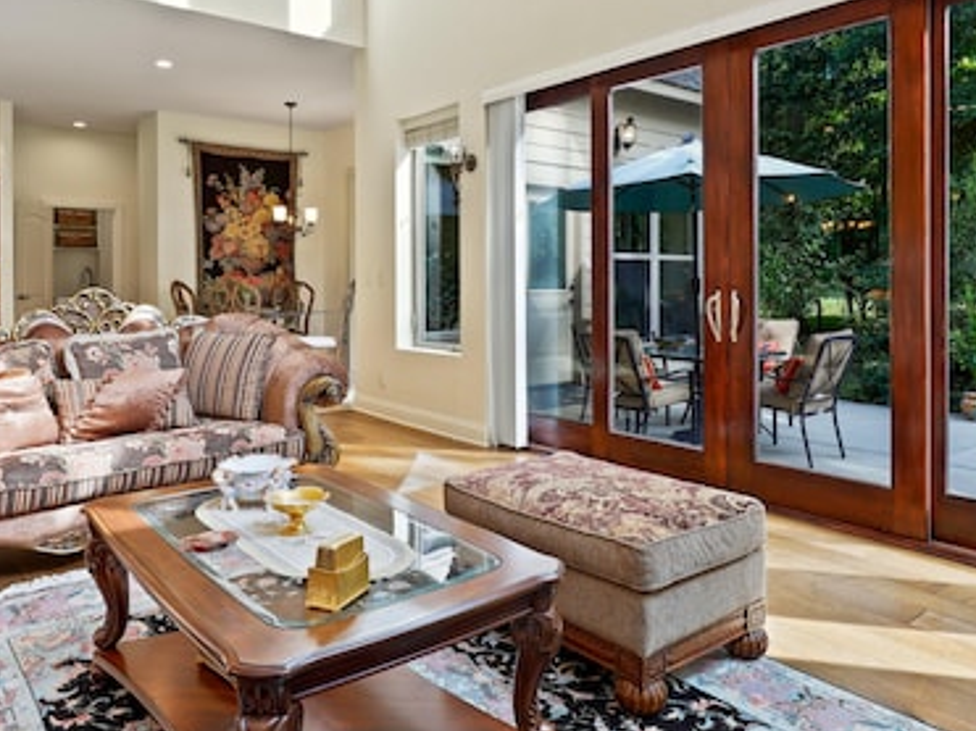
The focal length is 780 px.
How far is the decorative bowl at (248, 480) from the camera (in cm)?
229.0
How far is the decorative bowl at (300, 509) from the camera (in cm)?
200.8
